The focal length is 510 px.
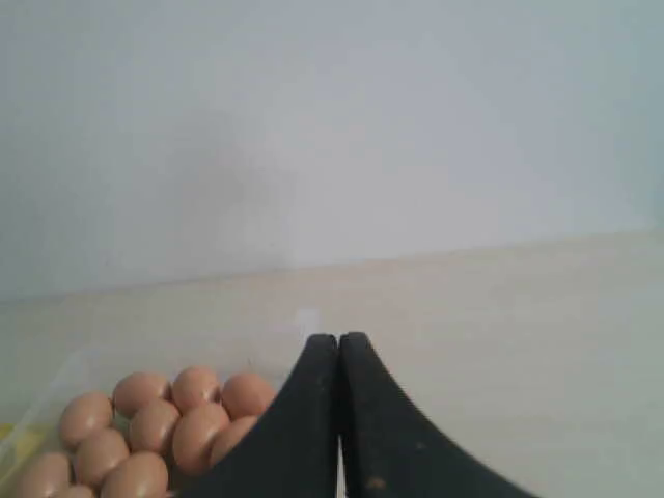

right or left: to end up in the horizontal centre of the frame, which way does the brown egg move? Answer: right
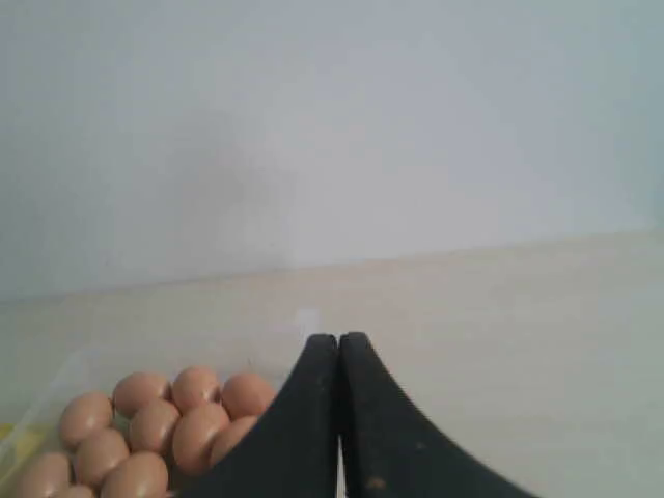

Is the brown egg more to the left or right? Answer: left
